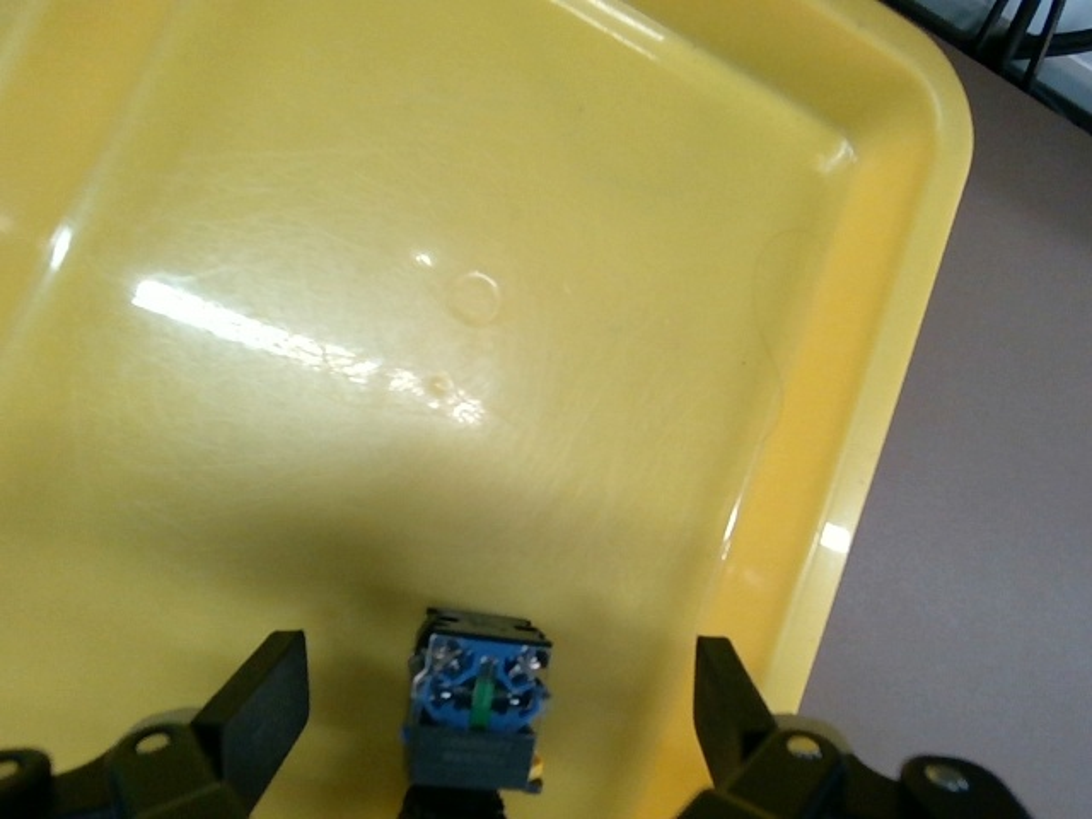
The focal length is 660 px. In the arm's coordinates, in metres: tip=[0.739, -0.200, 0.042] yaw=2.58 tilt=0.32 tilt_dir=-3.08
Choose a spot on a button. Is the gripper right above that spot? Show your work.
Button: at (480, 695)
Where the gripper would land: (497, 639)
Offset right in the image ~ -0.005 m
Offset up in the image ~ -0.014 m
Image right, in the arm's axes = (cos(yaw), sin(yaw)) = (cos(2.58), sin(2.58)) = (-0.846, 0.533)
Image up, in the arm's axes = (-sin(yaw), cos(yaw)) = (-0.533, -0.846)
Move = offset right * image right + offset up * image up = -0.005 * (-0.846, 0.533) + (-0.014) * (-0.533, -0.846) = (0.012, 0.009) m
Target = tip + move = (0.739, -0.200) + (0.012, 0.009) = (0.751, -0.191) m
Length of the move = sqrt(0.012**2 + 0.009**2) = 0.015 m
Lined up (within 0.02 m)? 0.015 < 0.02, so yes
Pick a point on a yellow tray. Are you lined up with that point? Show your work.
Yellow tray: at (511, 255)
Where the gripper would land: (497, 639)
Offset right in the image ~ 0.010 m
Offset up in the image ~ 0.112 m
Image right, in the arm's axes = (cos(yaw), sin(yaw)) = (cos(2.58), sin(2.58)) = (-0.846, 0.533)
Image up, in the arm's axes = (-sin(yaw), cos(yaw)) = (-0.533, -0.846)
Move = offset right * image right + offset up * image up = 0.010 * (-0.846, 0.533) + 0.112 * (-0.533, -0.846) = (-0.068, -0.089) m
Target = tip + move = (0.739, -0.200) + (-0.068, -0.089) = (0.671, -0.289) m
Length of the move = sqrt((-0.068)**2 + (-0.089)**2) = 0.112 m
Lined up (within 0.02 m)? 0.112 >= 0.02, so no
